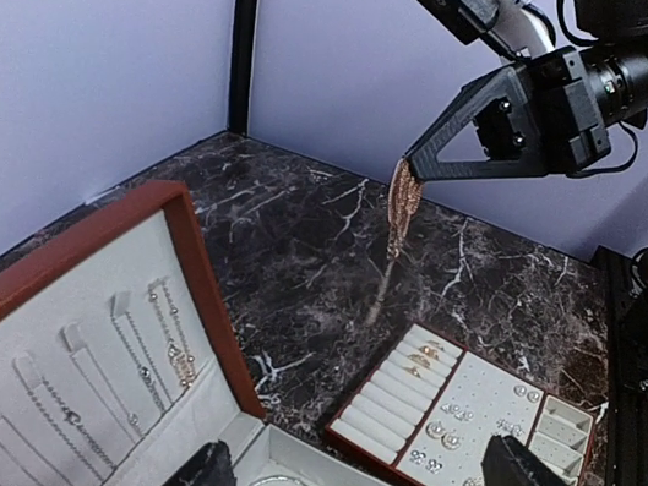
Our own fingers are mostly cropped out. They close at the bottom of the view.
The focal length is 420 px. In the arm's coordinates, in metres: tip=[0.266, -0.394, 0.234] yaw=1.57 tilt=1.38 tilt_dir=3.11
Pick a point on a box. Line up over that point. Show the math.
Box: at (109, 367)
Where the gripper would land: below the image
Offset right in the image ≈ -0.106 m
Offset up in the image ≈ 0.059 m
Image right, in the arm's axes = (cos(yaw), sin(yaw)) = (cos(1.57), sin(1.57)) = (0.001, 1.000)
Image up, in the arm's axes = (-sin(yaw), cos(yaw)) = (-1.000, 0.001)
Move = offset right × image right + offset up × image up = -0.106 × (0.001, 1.000) + 0.059 × (-1.000, 0.001) = (-0.059, -0.106) m
New position = tip + move = (0.266, -0.394) + (-0.059, -0.106) = (0.207, -0.500) m
Length of the move = √((-0.059)² + (-0.106)²) = 0.121 m
Lined up before moving (within 0.02 m)? 0.121 ≥ 0.02, so no
